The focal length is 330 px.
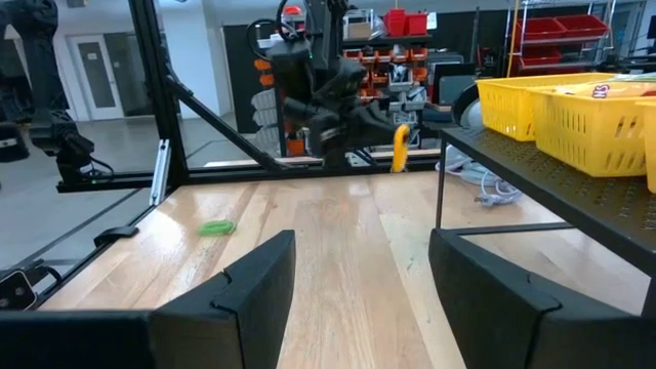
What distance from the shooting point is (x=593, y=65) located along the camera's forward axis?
140.53 inches

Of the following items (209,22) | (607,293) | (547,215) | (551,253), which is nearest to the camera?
(607,293)

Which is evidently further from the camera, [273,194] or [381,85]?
[381,85]

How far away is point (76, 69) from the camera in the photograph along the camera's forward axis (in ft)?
14.88

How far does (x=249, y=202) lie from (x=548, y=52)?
14.213 feet

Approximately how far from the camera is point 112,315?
0.04m

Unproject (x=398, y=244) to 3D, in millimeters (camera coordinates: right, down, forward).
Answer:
(97, 82, 464)

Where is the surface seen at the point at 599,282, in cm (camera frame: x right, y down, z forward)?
(29.9, 10.7, 36.1)

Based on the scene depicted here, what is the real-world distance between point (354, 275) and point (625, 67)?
4.64 meters

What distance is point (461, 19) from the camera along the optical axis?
4.38 meters

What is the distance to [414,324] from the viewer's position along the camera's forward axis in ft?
1.06

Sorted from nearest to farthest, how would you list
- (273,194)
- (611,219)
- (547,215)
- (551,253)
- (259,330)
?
(259,330) < (611,219) < (551,253) < (547,215) < (273,194)

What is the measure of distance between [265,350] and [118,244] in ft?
1.77

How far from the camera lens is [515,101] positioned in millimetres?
330

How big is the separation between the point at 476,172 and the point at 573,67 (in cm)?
399.7

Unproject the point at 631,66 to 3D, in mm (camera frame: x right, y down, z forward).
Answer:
(3255, -1288, 3512)

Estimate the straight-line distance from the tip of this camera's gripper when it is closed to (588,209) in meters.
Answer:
0.17

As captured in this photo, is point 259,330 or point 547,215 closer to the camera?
point 259,330

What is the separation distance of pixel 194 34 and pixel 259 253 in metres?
5.23

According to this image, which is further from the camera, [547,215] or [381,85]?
[381,85]

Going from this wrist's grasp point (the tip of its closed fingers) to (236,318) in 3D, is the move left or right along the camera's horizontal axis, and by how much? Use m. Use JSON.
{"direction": "left", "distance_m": 0.027}

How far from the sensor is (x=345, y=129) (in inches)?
17.89

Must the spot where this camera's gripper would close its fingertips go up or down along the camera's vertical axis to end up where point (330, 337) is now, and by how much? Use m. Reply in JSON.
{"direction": "down", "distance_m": 0.126}

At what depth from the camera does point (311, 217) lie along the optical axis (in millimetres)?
559

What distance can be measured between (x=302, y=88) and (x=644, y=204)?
0.40 meters

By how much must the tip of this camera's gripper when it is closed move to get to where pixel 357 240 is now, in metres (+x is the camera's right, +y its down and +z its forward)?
(0.030, 0.060, 0.371)

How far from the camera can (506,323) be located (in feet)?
0.22
